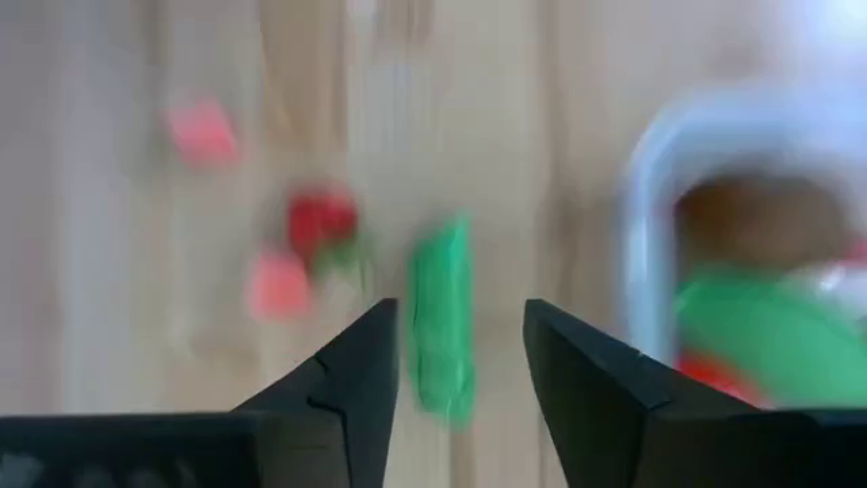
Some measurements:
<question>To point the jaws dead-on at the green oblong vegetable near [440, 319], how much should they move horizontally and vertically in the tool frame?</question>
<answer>left: 7 mm; down: 40 mm</answer>
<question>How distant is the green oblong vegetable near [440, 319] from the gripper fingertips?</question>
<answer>~80 mm</answer>
